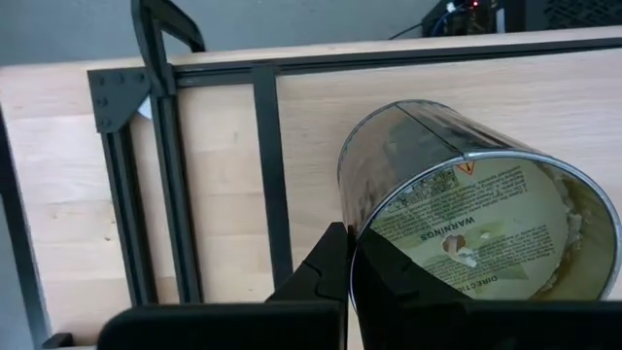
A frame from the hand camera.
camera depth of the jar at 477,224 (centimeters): 12.8
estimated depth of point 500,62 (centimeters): 31.2
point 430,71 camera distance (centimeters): 31.4
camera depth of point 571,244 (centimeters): 11.6
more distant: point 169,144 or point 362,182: point 169,144
